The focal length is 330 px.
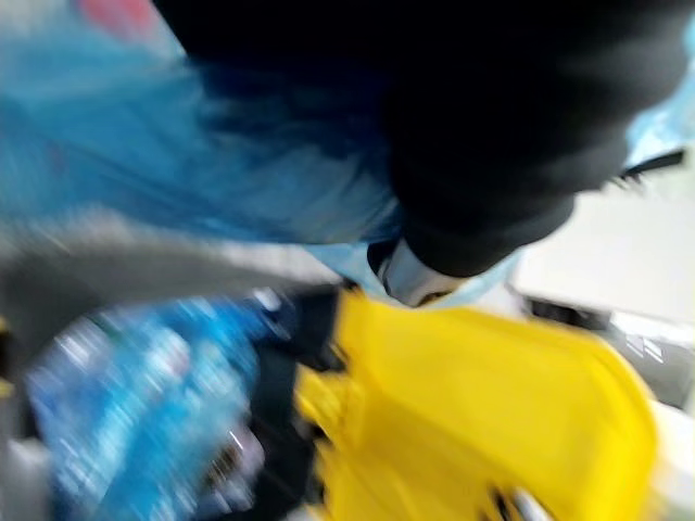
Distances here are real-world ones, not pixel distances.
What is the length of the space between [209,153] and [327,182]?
1.17 inches

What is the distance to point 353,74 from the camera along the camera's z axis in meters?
0.061

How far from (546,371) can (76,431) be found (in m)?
0.428

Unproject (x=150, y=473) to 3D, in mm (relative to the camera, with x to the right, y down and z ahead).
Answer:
(-221, 219, 346)

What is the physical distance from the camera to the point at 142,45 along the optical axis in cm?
9.7

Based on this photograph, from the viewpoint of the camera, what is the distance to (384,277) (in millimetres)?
105

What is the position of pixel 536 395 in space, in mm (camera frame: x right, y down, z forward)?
(169, 120, 309)

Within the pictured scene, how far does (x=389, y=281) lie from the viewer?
0.105 meters

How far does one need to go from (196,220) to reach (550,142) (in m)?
0.089

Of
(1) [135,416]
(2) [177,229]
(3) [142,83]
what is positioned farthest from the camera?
(1) [135,416]

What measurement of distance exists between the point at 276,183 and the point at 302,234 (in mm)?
18

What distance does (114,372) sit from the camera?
1.057ft

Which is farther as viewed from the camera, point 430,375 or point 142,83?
point 430,375

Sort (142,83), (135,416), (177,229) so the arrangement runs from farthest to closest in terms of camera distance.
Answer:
(135,416) → (177,229) → (142,83)

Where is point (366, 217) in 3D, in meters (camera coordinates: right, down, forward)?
(0.002, -0.014, 0.091)

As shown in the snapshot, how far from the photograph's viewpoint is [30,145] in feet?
0.270

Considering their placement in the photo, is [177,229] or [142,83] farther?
[177,229]

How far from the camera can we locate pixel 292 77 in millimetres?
64

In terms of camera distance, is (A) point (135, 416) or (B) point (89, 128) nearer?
(B) point (89, 128)

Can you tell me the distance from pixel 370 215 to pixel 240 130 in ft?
0.126

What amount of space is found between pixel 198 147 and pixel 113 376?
0.342m

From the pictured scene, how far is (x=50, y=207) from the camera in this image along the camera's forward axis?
0.108 m

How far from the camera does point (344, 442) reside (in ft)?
1.398
